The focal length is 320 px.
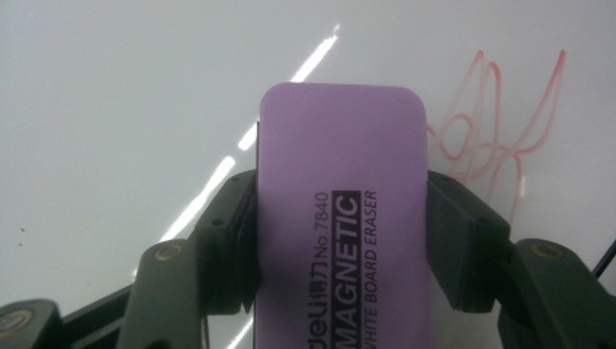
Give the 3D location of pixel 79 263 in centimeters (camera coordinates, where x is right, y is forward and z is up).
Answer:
(-8.2, 11.1, -3.2)

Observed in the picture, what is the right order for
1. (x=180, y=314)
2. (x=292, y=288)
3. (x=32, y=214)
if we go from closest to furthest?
(x=180, y=314)
(x=292, y=288)
(x=32, y=214)

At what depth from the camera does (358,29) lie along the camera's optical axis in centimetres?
12.3

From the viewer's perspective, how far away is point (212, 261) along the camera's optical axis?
6.8cm

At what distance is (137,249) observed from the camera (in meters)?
0.113

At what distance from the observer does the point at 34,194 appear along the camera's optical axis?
112 mm

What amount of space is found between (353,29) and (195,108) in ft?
0.223

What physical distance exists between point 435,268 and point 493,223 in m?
0.021

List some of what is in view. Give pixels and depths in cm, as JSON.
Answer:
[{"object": "single red scribble", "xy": [499, 115], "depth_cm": 12.3}]

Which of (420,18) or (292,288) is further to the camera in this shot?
(420,18)

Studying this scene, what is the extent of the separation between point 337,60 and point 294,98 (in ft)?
0.153

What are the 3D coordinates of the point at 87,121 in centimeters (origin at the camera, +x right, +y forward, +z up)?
(-8.1, 11.5, 2.0)

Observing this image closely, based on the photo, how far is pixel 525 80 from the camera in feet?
0.409

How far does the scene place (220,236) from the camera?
67mm

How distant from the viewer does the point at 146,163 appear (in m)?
0.115

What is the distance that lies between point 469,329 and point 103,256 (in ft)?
0.444

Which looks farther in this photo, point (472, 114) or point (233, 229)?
point (472, 114)

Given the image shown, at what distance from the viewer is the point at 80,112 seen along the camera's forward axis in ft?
0.376
